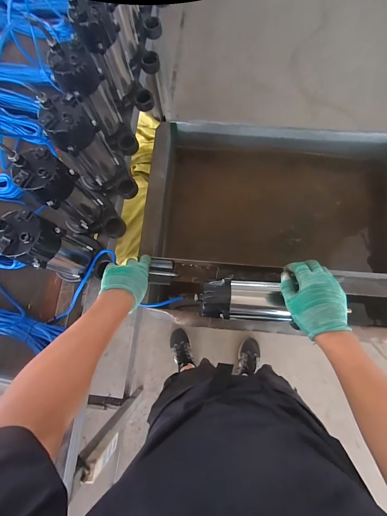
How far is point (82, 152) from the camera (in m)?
0.522
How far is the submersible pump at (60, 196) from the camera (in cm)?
56.2
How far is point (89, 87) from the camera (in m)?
0.568
